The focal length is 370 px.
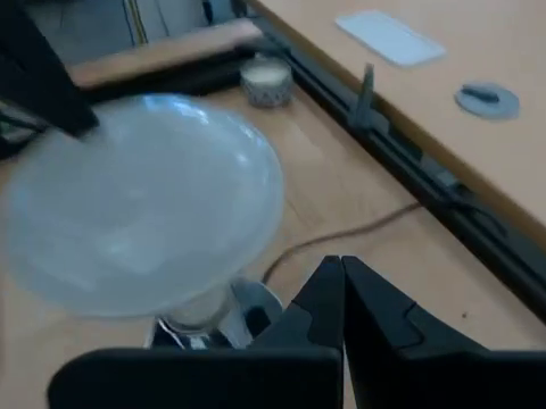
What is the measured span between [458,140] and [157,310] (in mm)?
365

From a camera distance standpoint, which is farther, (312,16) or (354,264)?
(312,16)

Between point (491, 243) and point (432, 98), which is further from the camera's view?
point (432, 98)

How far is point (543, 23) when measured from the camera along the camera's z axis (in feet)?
1.82

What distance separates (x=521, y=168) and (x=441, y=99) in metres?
0.14

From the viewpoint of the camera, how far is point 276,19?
655 mm

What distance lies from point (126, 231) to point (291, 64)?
0.41m

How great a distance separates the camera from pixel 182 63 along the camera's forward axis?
50.7cm

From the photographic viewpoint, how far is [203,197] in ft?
0.42

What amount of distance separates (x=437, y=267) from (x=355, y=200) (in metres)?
0.10

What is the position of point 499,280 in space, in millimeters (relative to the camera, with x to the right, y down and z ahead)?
(172, 58, 267)

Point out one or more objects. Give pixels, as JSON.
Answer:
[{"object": "black cord", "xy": [364, 228]}]

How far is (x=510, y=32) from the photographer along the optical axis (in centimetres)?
54.1

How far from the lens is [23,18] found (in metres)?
0.12

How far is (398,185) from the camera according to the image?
347mm

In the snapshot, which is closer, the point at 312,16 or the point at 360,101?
the point at 360,101

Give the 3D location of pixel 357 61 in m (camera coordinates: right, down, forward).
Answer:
(0.119, -0.200, 0.512)

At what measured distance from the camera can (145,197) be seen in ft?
0.43
